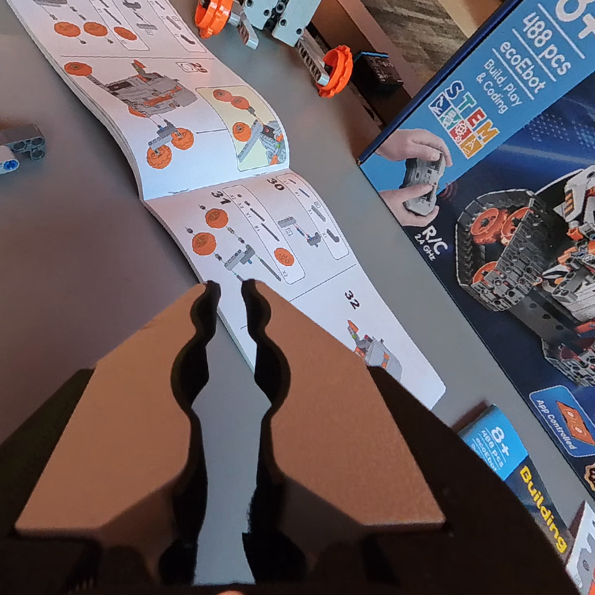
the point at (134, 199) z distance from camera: 22 centimetres
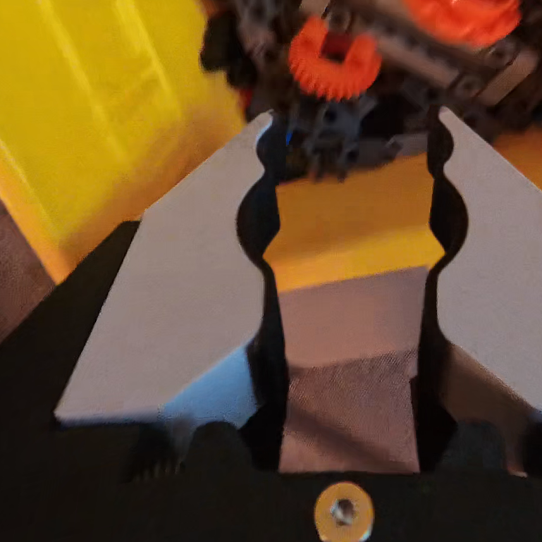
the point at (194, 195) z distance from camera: 10 centimetres
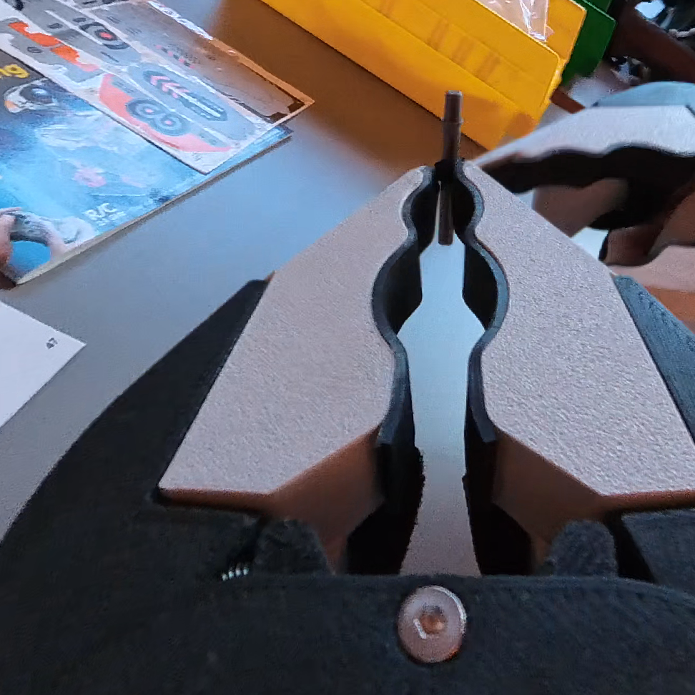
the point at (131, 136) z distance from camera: 31 centimetres
